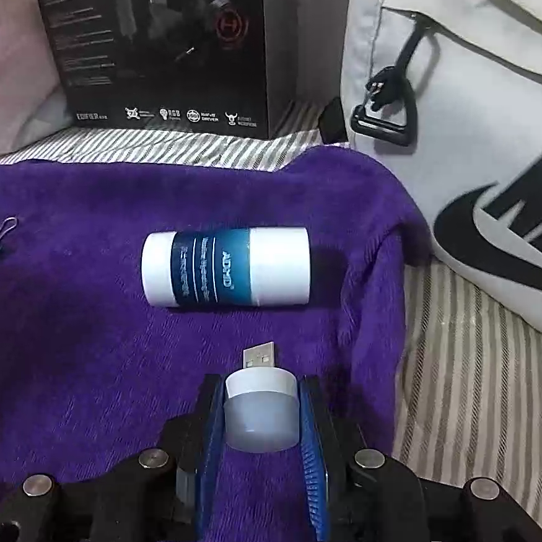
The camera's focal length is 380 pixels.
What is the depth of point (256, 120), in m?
0.282
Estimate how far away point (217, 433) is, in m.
0.095
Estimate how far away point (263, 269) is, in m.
0.163
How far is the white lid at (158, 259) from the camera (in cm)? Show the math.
True size ≈ 3.4 cm
Edge pixels: (157, 233), (160, 307)
Size in pixels = √((160 - 157)² + (307 - 233)²) = 74 px
Depth = focal length · true size / size in pixels = 380 · 3.4 / 74 = 17.5 cm
